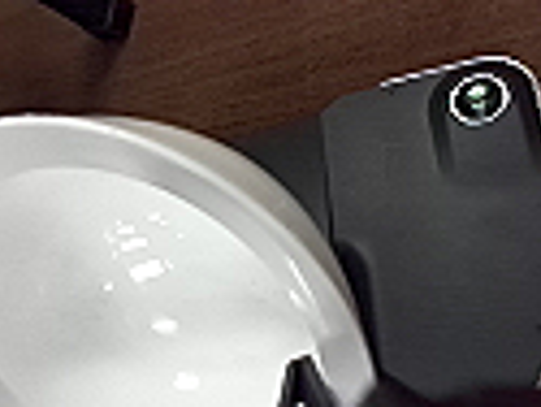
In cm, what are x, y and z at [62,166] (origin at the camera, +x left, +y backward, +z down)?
(6.9, -13.0, -1.2)

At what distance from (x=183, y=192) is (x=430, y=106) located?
393 millimetres

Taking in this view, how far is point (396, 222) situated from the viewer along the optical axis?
0.426m

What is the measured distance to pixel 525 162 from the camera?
38.2cm

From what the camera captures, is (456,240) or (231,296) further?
(456,240)

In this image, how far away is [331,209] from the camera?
1.528ft

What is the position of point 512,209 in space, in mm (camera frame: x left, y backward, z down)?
(-236, -380, 6)

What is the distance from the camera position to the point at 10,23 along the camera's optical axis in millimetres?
1022

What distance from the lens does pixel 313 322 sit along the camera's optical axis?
0.116 meters

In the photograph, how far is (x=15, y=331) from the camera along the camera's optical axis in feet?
0.545

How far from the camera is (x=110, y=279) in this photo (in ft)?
0.539

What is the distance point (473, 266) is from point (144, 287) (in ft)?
1.109

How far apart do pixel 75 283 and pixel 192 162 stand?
0.321ft

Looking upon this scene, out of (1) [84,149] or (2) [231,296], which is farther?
(2) [231,296]

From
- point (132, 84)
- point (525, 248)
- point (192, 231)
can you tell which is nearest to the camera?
point (192, 231)

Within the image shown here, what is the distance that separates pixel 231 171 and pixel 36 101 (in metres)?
1.039

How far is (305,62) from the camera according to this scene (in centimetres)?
64.3
